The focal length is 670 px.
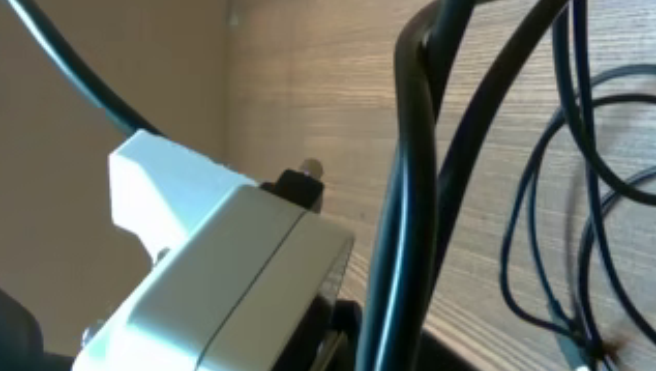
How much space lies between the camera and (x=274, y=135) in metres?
0.743

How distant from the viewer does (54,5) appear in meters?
0.830

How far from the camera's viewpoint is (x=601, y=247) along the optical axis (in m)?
0.304

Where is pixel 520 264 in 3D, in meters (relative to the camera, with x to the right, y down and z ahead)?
(0.104, 0.043, 0.357)

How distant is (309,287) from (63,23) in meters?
0.819

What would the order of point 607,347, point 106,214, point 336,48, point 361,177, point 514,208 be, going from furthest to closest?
1. point 106,214
2. point 336,48
3. point 361,177
4. point 514,208
5. point 607,347

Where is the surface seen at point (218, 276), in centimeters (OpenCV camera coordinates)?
(-1.7, 1.4, 10.6)

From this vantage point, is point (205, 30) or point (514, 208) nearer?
point (514, 208)

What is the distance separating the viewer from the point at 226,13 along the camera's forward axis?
2.998 ft

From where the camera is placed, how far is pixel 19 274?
0.836 metres

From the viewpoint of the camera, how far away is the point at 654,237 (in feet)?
0.908

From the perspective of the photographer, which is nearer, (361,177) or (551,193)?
(551,193)

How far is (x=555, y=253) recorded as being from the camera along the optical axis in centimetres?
33.3

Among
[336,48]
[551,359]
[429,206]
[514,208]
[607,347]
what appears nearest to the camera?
[429,206]

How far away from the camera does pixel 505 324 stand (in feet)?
1.202

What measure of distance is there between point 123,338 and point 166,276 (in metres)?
0.011

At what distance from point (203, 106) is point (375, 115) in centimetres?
44.4

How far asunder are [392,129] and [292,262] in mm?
390

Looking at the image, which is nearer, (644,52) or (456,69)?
(644,52)

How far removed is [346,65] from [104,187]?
1.432 ft

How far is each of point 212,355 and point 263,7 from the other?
0.722m

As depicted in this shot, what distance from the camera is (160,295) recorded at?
0.102 m

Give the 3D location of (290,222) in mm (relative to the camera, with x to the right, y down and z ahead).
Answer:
(-6, 7, 117)
